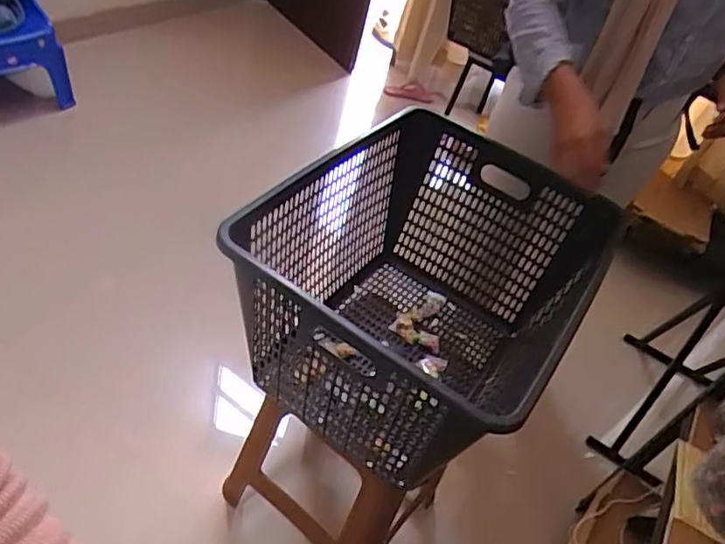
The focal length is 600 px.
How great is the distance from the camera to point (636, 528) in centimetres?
127.7

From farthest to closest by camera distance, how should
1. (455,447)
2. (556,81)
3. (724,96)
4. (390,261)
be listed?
(390,261) → (724,96) → (556,81) → (455,447)

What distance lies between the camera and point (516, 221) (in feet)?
3.703

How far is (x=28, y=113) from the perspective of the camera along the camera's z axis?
2.209 metres

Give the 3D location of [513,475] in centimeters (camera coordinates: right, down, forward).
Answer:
(40.8, 54.9, 161.2)

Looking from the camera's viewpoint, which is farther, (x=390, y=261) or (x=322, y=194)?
(x=390, y=261)

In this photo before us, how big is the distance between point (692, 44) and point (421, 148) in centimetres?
48.8

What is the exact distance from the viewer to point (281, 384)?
90.1cm

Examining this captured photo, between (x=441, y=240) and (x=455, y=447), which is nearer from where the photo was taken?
(x=455, y=447)

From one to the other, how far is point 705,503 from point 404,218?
28.76 inches

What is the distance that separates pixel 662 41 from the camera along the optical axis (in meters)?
1.011

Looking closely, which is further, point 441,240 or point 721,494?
point 441,240

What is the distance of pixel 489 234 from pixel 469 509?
950mm

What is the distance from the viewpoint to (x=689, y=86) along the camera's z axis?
1.135 meters

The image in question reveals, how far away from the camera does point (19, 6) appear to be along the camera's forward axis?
6.597ft

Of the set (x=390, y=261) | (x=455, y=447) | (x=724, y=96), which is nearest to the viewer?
(x=455, y=447)

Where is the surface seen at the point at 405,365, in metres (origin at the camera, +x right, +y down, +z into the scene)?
(0.045, 0.099, 0.631)

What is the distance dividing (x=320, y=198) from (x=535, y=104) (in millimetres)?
411

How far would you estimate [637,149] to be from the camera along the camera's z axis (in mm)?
1296

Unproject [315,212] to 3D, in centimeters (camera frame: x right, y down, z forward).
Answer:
(-7.6, -9.5, 96.3)

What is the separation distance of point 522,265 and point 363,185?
34.4 cm

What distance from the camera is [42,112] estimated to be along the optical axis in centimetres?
224.7

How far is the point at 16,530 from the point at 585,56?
42.46 inches
